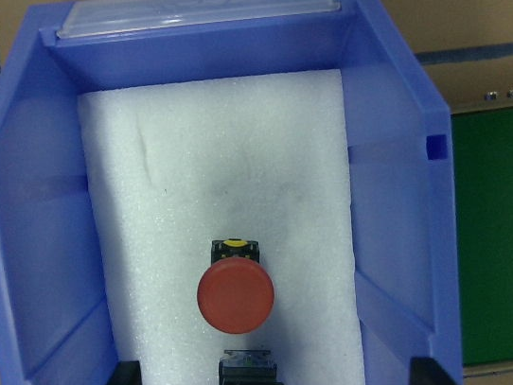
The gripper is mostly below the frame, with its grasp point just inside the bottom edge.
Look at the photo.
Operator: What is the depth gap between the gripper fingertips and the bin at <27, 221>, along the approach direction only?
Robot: 5.3 cm.
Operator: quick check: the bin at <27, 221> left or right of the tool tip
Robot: Left.
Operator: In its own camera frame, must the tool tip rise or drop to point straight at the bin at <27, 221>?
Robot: Up.
